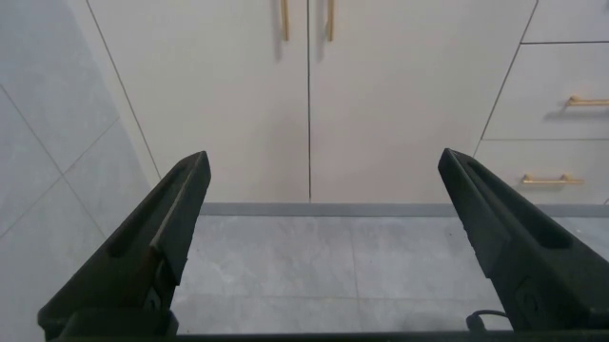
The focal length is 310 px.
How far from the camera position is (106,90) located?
678mm

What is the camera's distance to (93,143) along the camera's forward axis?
64.1 cm

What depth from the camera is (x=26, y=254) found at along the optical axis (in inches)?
18.90

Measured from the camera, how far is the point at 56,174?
0.543 metres

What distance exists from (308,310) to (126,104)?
2.248 ft

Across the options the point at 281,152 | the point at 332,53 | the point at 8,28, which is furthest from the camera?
the point at 281,152

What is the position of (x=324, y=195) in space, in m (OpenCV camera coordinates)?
(0.060, 0.066, 0.920)

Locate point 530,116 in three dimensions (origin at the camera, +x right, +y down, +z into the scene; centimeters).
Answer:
(55.4, -13.9, 74.5)

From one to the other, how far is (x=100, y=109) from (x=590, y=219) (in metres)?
1.501

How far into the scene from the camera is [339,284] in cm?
86.0

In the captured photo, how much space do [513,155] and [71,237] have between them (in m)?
1.058

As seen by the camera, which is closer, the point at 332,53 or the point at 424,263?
the point at 332,53

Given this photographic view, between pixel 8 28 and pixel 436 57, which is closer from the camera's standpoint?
pixel 8 28

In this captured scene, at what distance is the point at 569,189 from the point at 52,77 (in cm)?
133.3

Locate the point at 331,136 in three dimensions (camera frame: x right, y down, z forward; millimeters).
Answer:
(67, -93, 779)

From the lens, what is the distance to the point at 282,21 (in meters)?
0.599

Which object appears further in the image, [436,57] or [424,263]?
[424,263]

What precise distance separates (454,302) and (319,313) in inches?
14.57

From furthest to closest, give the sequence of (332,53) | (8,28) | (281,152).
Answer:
(281,152) → (332,53) → (8,28)

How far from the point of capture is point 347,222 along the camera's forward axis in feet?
3.326

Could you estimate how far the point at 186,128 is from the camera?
760 millimetres

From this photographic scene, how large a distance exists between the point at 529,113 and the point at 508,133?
6.4cm

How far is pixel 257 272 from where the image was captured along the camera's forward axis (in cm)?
88.7
